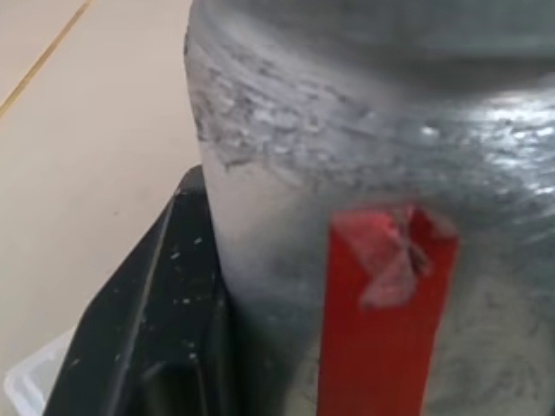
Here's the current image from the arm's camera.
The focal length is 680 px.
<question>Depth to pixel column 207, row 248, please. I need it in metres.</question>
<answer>Roughly 0.071 metres.</answer>
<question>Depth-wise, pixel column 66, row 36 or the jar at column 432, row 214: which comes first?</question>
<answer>The jar at column 432, row 214.</answer>
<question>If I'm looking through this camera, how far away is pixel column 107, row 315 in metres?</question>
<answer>Roughly 0.066 metres.</answer>
